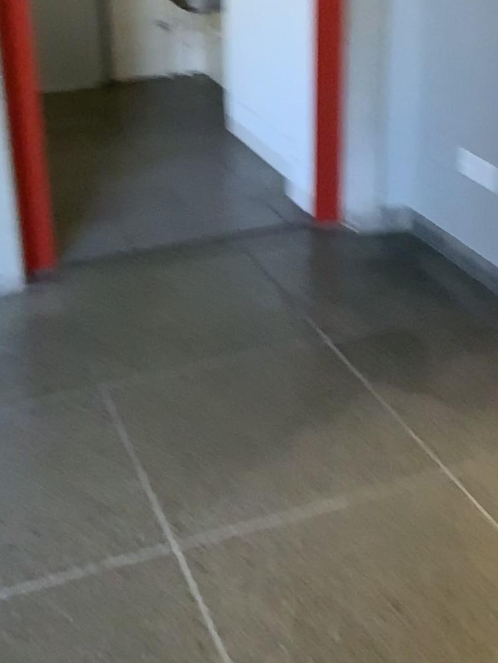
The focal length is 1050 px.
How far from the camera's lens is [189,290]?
11.0 feet

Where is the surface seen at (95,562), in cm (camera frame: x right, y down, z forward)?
(-32, 48, 227)

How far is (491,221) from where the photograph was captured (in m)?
3.27

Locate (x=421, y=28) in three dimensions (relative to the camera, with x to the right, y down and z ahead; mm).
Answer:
(570, -993, 3383)

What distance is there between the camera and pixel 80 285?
3.41m

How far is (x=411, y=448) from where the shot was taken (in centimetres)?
260

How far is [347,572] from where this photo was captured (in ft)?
7.33

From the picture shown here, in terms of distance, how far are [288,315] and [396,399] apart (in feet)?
1.81

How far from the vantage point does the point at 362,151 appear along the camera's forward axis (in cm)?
374

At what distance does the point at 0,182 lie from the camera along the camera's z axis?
3340 millimetres

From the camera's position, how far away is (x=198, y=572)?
2238 millimetres

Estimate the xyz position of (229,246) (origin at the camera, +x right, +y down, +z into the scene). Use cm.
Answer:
(-7, -30, 366)

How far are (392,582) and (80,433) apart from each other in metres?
0.89

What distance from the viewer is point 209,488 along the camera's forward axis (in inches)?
97.6
